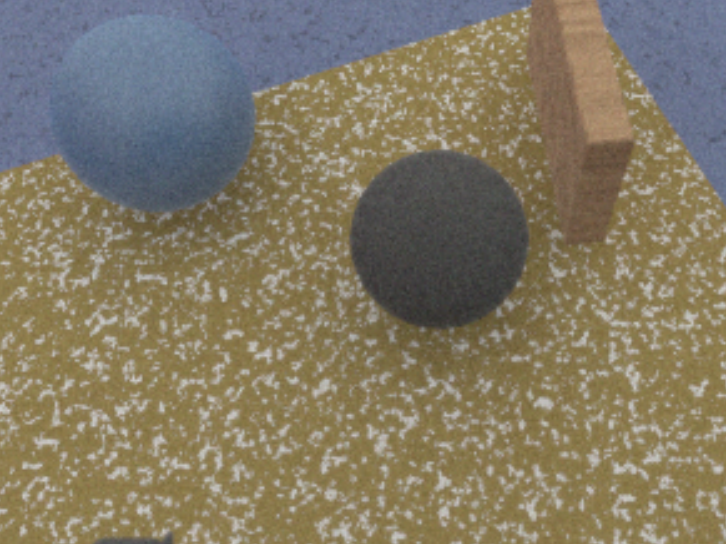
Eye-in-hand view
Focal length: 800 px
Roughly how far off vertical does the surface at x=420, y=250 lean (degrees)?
53
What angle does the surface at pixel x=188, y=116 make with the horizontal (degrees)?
52
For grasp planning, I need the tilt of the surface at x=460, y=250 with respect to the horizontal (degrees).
39
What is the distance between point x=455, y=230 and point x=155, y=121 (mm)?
99
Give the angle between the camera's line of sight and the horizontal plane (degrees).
62
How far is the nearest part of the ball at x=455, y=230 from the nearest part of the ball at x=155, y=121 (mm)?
47
